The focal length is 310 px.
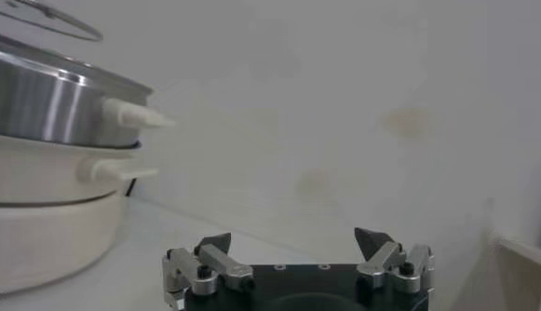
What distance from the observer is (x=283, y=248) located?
2.014ft

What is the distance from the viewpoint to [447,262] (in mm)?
619

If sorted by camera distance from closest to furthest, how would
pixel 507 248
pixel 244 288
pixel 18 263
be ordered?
pixel 244 288 → pixel 18 263 → pixel 507 248

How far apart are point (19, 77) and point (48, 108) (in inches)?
1.15

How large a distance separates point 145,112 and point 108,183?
9.4 centimetres

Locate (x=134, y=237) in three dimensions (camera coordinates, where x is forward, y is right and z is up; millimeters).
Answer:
(479, -211, -128)

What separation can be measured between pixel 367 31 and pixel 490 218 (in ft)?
1.519

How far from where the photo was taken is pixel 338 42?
62.8cm

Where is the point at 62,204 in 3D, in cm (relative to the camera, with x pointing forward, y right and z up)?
(29.5, -19.8, -4.7)

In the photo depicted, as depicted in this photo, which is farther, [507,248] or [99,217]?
[507,248]

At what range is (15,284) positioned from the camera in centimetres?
27.8

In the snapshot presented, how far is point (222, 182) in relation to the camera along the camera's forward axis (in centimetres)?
64.0

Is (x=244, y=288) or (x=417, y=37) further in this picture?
(x=417, y=37)

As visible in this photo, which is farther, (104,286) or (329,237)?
(329,237)

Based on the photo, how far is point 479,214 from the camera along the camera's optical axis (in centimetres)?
61.4

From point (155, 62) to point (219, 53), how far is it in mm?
135

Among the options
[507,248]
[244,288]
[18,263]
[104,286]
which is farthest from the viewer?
[507,248]

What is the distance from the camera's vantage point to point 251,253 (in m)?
0.543

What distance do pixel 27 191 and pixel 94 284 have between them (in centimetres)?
13.4

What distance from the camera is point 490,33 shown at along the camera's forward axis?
24.10 inches

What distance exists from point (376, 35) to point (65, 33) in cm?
64.7

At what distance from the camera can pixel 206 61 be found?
0.647 m

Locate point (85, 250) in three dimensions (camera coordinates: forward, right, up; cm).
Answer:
(33.4, -20.1, -10.3)
